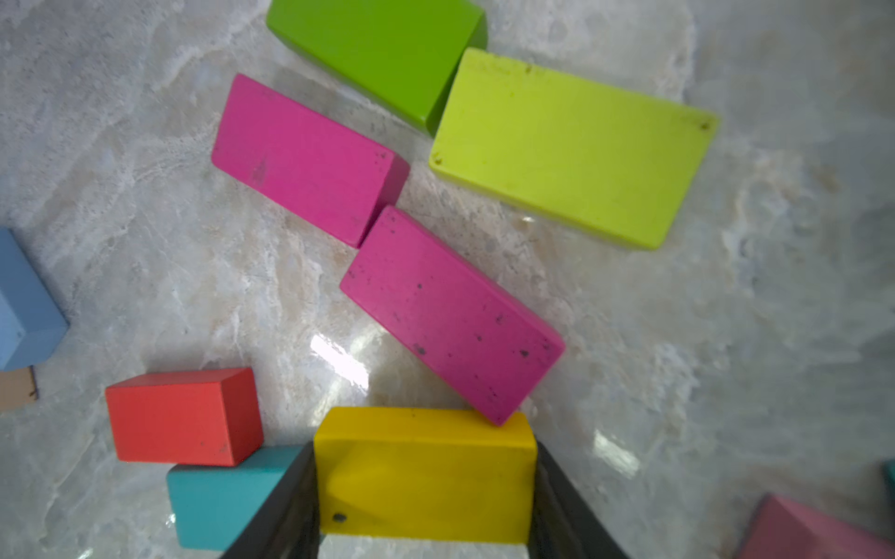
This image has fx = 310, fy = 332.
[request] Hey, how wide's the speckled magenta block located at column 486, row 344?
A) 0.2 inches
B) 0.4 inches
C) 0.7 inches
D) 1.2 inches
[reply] D) 1.2 inches
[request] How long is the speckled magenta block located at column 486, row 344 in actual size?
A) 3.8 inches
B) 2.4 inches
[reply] B) 2.4 inches
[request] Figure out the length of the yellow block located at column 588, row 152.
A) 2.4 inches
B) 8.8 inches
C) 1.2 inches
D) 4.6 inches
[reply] A) 2.4 inches
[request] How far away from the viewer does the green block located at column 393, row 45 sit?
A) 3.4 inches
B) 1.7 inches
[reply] A) 3.4 inches
